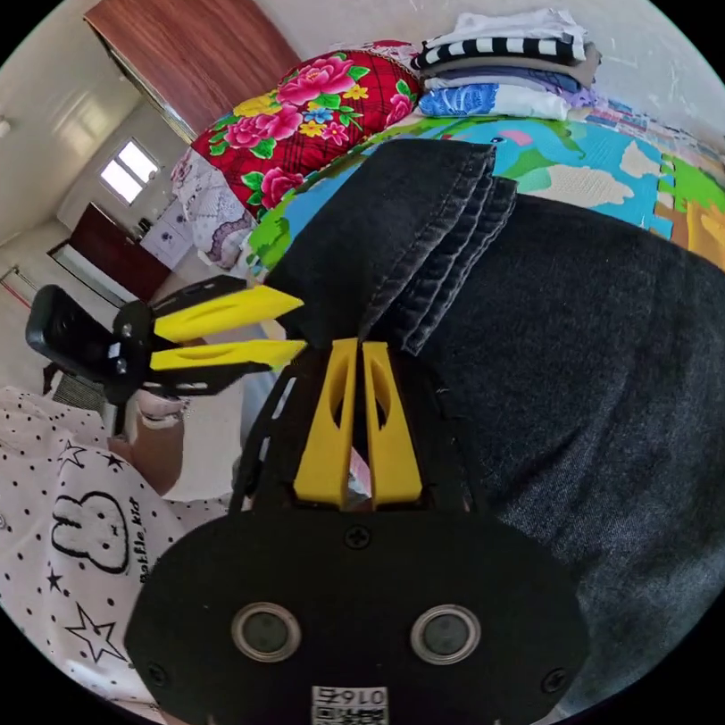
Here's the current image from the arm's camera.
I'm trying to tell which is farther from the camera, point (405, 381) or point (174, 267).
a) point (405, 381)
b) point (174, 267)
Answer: b)
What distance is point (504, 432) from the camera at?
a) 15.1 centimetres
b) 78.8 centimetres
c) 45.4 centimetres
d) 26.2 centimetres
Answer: a)
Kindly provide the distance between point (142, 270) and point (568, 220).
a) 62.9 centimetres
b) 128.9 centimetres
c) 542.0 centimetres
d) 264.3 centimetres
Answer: c)
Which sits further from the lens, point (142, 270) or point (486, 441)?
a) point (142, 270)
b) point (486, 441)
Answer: a)
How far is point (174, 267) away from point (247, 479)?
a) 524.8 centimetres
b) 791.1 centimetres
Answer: a)
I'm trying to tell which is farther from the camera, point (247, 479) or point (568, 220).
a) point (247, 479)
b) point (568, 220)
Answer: b)
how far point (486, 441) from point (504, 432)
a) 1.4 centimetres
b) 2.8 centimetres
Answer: a)
